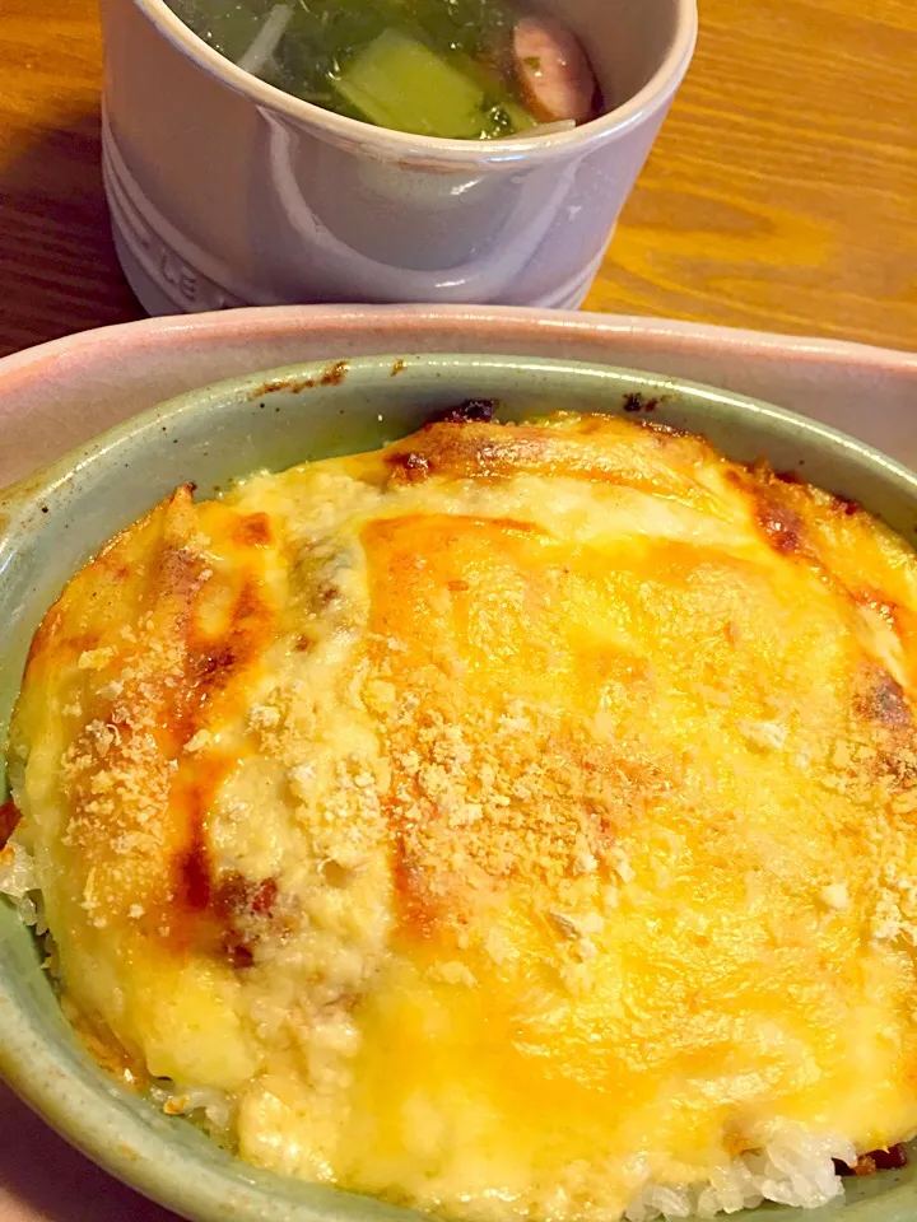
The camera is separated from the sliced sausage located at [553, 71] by 26.9 cm.
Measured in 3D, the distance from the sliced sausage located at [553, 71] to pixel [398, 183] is 5.3 cm.
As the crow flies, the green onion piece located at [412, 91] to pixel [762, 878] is 12.5 cm.
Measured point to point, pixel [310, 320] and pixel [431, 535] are 4.1 cm apart.
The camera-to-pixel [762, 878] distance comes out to 21.3 cm.
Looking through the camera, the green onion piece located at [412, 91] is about 25.5 cm away.
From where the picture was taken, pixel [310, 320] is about 24.5 cm away.
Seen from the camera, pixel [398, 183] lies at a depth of 23.0 cm.
